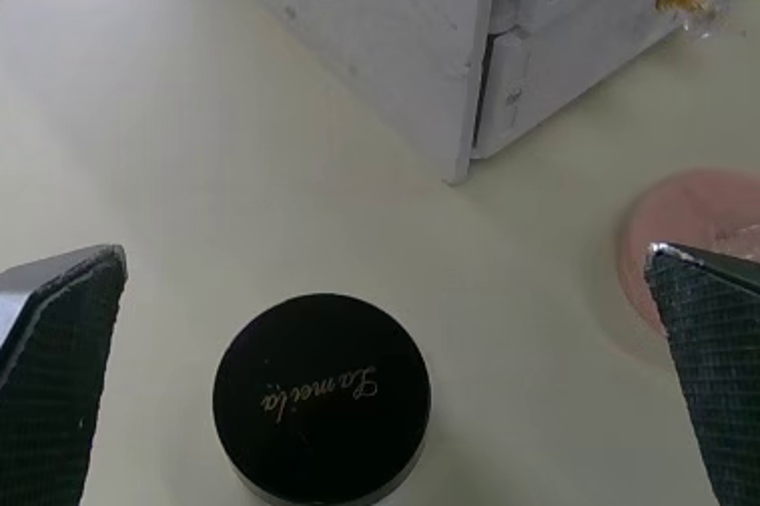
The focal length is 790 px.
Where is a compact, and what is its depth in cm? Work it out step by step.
Location: (323, 380)
Opposite edges: (213, 405), (430, 405)
Size in the image = 430 - 213 = 217 px
Real size ≈ 5.1 cm
Distance = focal length · real size / size in the image = 790 · 5.1 / 217 = 18.6 cm
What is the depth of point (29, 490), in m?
0.07
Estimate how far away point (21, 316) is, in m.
0.07
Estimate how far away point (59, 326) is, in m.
0.08
